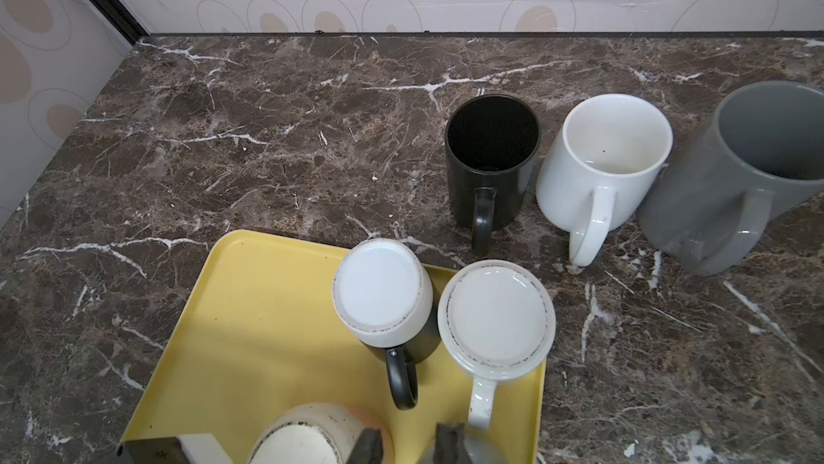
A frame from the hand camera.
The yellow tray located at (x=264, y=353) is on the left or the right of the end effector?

left

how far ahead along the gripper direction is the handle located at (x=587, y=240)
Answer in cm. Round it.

18 cm

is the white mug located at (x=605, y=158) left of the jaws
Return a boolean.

false

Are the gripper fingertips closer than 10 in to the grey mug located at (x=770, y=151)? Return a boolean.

false

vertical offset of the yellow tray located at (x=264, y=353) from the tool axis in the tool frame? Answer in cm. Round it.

14 cm down

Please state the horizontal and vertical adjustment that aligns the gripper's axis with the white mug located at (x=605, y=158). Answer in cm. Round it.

21 cm right and 3 cm up

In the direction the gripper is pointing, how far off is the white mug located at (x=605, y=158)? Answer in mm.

275 mm

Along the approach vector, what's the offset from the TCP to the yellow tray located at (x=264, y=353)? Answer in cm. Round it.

19 cm

